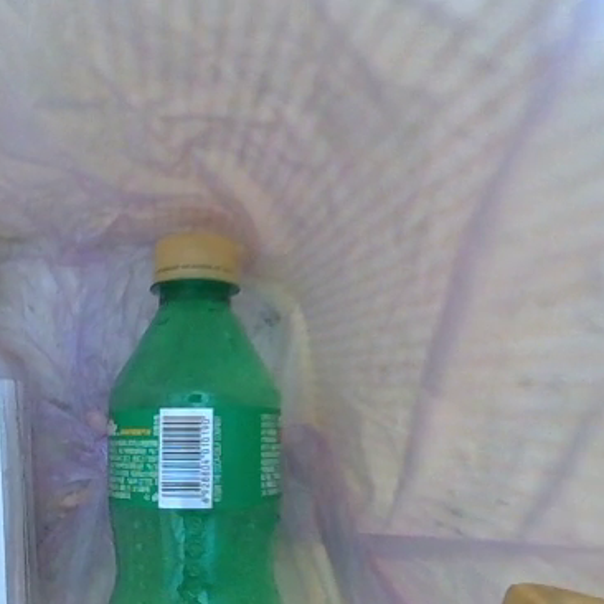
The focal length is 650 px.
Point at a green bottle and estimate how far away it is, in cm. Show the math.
Location: (195, 552)
Edges: (109, 475), (279, 475)
Span in the image = 279 - 109 = 170 px
Physical span ~ 5.8 cm
Depth = focal length * physical span / span in the image = 650 * 5.8 / 170 = 22.2 cm
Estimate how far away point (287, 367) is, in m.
0.27
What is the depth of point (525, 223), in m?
0.10
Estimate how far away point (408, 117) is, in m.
0.12
